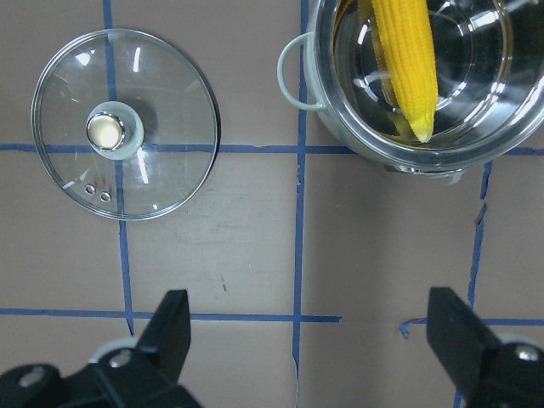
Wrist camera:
The distance between the lens and the corn is 398mm.
Getting the TCP in line with the corn takes 113mm to the right and 129mm up.
The forward offset of the lid from the gripper's fingertips along the approach axis is 319mm.
The lateral move that lines the hand up with the lid is 198mm to the left.
In the end effector's frame, the lid's up/down displacement from the approach line is 65mm up.
